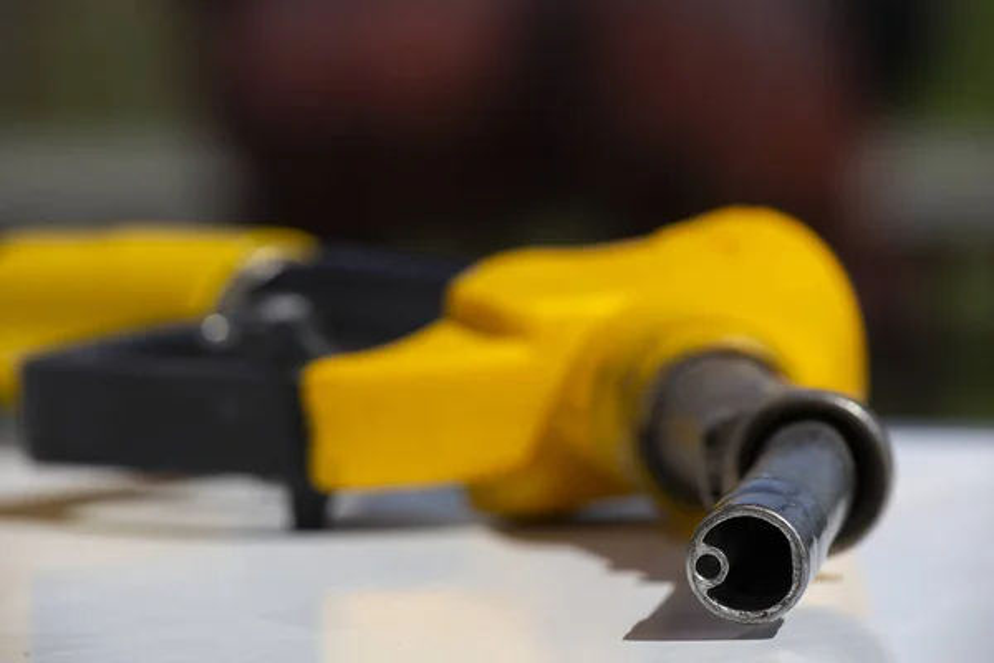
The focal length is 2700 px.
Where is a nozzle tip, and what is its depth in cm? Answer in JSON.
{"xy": [747, 564], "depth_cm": 47.4}
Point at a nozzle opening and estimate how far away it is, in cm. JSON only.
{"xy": [751, 564], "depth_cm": 47.4}
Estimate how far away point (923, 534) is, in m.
0.581
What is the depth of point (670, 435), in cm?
55.2
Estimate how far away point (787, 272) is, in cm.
60.2
